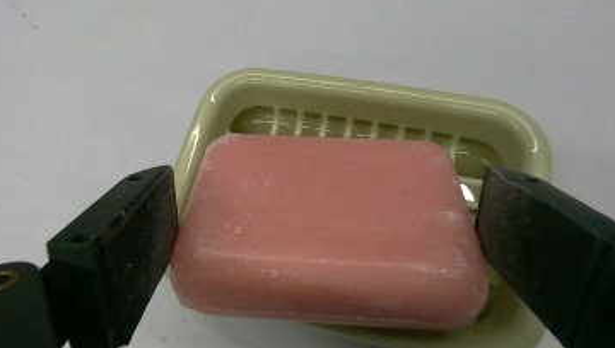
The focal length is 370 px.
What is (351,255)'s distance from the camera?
7.6 cm

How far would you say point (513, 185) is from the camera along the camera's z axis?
83 millimetres

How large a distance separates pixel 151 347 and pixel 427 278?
115 millimetres

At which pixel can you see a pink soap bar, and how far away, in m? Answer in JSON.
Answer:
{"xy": [330, 227], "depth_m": 0.081}

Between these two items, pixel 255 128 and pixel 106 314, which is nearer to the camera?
pixel 106 314

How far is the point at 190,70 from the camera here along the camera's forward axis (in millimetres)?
187

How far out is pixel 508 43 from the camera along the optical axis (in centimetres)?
17.4

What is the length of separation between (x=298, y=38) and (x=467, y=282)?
150 millimetres

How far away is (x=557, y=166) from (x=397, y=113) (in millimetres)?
71

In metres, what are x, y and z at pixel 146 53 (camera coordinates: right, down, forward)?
(-0.086, -0.064, 0.195)

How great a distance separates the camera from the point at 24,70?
0.20m

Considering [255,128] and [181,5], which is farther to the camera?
[181,5]

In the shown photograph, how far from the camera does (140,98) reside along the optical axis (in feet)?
0.60

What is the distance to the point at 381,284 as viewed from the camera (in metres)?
0.07

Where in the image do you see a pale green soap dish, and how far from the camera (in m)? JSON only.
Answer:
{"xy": [361, 87], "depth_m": 0.135}

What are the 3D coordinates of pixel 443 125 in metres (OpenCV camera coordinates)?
(0.049, -0.017, 0.135)

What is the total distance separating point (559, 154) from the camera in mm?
151

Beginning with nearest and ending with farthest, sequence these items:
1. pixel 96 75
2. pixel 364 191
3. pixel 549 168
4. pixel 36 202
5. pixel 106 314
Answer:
pixel 106 314
pixel 364 191
pixel 549 168
pixel 36 202
pixel 96 75

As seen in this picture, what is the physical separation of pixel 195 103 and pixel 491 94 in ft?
0.45
